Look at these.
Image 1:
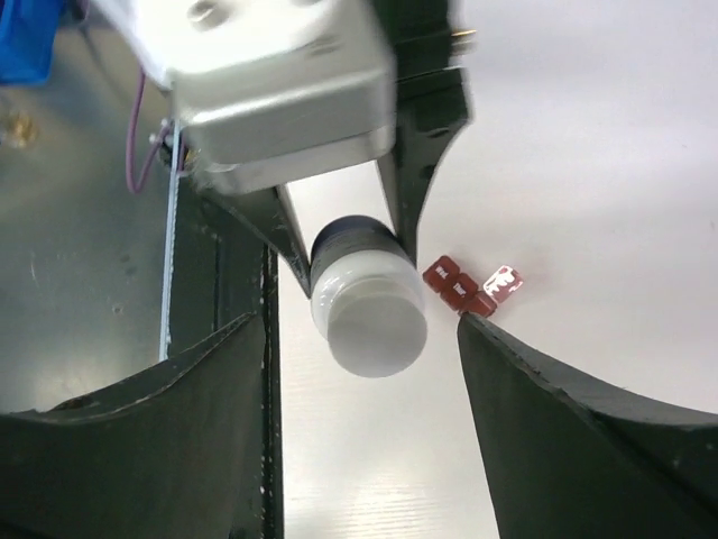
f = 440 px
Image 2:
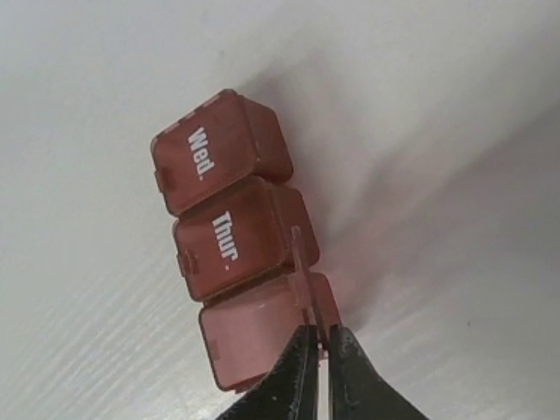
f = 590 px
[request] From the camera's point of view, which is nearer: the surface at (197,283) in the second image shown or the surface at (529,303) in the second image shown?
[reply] the surface at (529,303) in the second image shown
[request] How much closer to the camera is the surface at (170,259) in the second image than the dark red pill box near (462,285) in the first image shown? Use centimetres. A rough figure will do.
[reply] 27 centimetres
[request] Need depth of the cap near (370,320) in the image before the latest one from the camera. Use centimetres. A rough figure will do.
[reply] about 17 centimetres
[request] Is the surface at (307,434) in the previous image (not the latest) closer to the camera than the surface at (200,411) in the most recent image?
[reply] no
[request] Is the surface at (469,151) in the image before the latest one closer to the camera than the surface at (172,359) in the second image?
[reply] no
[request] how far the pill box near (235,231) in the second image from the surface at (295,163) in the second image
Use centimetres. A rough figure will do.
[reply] about 3 centimetres
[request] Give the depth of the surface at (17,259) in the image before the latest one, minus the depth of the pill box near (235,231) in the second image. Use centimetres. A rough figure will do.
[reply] 41 centimetres
